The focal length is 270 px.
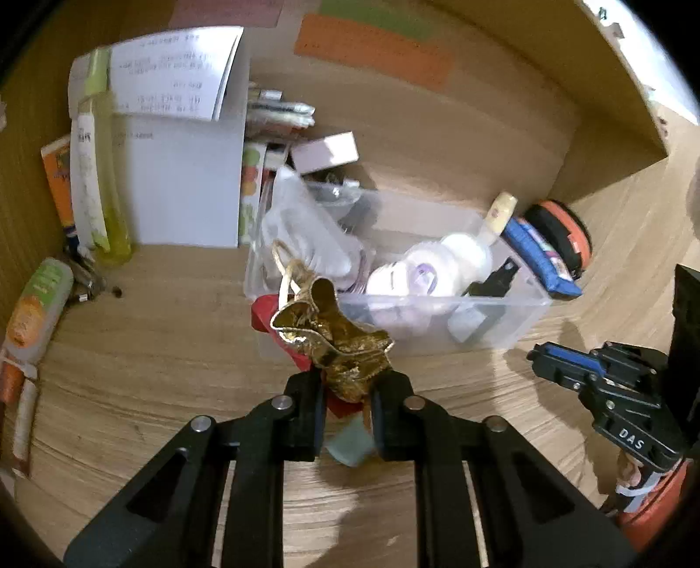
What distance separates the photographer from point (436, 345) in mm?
211

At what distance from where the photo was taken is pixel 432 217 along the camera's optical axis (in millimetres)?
296

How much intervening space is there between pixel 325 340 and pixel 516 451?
0.069m

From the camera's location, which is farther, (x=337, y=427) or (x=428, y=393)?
(x=428, y=393)

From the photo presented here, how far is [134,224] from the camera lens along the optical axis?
21.0 cm

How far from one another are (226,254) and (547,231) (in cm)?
47.8

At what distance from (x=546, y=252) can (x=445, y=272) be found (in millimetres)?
257

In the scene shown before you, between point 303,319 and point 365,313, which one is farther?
point 365,313

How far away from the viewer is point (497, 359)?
232 millimetres

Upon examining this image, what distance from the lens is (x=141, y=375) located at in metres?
0.137

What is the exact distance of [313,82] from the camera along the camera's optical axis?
25.8 centimetres

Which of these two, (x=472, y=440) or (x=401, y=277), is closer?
(x=472, y=440)

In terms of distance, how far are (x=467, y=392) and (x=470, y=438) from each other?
153 mm

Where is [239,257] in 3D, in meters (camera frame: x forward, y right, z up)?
(0.252, -0.109, 0.025)

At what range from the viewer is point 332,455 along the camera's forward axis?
0.436ft

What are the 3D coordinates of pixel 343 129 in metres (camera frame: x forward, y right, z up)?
(0.308, -0.008, 0.198)

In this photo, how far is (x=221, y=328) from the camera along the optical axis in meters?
0.187

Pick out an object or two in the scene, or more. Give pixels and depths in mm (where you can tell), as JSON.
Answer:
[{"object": "clear plastic bin", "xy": [503, 323]}, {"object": "crumpled gold foil ornament", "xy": [337, 341], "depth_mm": 92}, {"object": "green bottle", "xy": [103, 175]}]
